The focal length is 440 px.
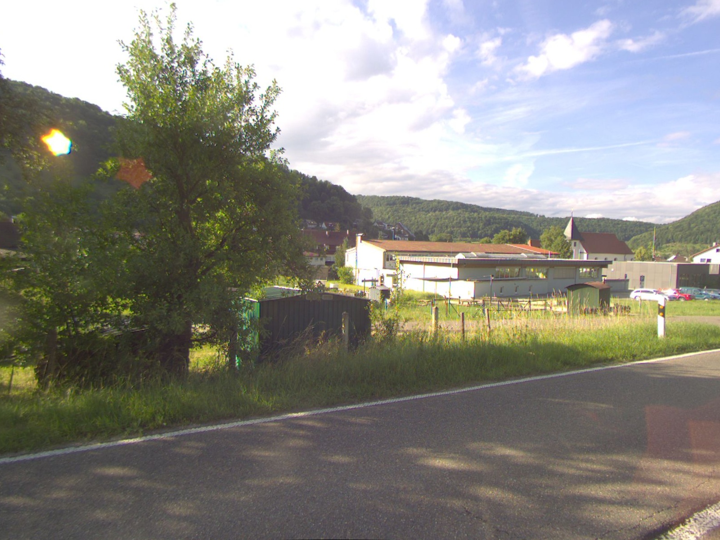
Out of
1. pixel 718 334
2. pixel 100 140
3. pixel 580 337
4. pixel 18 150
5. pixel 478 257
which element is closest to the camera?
pixel 100 140

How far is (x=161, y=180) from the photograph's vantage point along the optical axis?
7052 mm

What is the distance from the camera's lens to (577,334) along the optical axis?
9021mm

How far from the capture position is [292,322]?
8718 mm

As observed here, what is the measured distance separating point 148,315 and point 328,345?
3.20m

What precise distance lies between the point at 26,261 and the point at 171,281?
2.75 meters

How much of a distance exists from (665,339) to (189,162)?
997 centimetres

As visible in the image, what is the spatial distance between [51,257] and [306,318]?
4.53 m

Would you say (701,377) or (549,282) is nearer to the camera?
(701,377)

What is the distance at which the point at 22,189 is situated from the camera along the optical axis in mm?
6827

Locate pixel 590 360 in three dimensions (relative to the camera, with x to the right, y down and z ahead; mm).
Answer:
(3970, 1510, 7880)

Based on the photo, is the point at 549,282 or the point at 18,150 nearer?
the point at 18,150

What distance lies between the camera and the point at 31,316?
20.0 feet

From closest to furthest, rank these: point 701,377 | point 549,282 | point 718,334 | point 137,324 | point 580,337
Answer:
point 137,324
point 701,377
point 580,337
point 718,334
point 549,282

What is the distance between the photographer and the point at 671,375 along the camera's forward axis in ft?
22.5

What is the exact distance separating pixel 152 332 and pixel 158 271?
871 mm

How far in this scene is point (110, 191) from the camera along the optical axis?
5.92 meters

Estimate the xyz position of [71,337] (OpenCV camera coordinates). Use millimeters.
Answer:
(-4070, 920, 6050)

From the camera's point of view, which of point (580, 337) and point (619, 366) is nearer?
point (619, 366)

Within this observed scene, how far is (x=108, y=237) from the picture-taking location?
6086 millimetres

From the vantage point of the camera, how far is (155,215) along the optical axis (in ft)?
19.3

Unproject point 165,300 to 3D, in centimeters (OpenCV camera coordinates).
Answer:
(-270, 41, 601)

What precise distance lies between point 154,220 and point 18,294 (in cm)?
211
